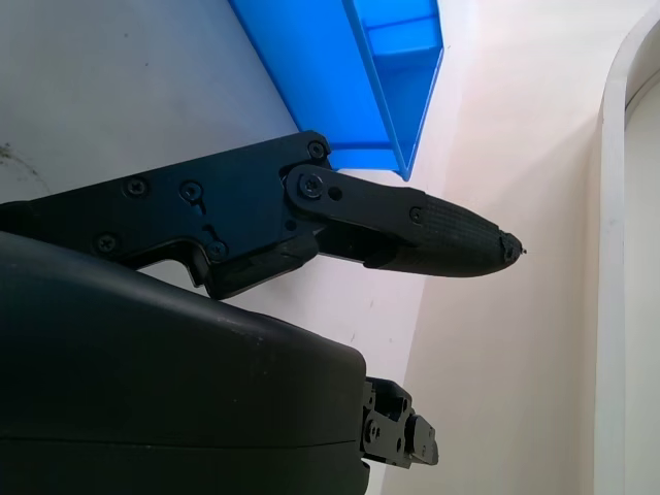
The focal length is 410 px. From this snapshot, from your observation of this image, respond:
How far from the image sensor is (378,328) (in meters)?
0.44

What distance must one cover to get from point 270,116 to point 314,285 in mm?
128

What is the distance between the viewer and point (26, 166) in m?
0.14

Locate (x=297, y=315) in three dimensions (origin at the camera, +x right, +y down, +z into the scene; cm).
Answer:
(-3.0, 4.9, 29.7)

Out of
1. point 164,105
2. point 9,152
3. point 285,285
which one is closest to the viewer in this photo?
point 9,152

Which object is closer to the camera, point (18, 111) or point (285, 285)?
point (18, 111)

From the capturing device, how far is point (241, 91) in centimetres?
23.2

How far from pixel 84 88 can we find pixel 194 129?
55 millimetres

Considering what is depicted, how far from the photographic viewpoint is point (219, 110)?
217 millimetres

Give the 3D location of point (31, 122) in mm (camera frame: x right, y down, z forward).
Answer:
(-107, -44, 140)

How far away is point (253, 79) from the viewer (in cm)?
24.0

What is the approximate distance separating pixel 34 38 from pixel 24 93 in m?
0.02

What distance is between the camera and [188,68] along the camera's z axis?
0.647ft

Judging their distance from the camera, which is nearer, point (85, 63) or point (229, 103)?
point (85, 63)

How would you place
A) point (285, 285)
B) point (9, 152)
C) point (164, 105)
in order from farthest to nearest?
1. point (285, 285)
2. point (164, 105)
3. point (9, 152)

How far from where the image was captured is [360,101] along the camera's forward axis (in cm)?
24.9

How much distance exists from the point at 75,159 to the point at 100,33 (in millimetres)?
52

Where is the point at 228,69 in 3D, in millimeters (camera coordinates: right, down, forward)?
(-61, -98, 222)

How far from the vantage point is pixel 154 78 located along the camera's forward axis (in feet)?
0.59

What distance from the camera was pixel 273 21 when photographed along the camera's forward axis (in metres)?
0.22

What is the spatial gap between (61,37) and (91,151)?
0.133 ft

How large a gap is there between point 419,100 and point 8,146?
271 millimetres

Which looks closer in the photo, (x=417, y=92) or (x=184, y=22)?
(x=184, y=22)
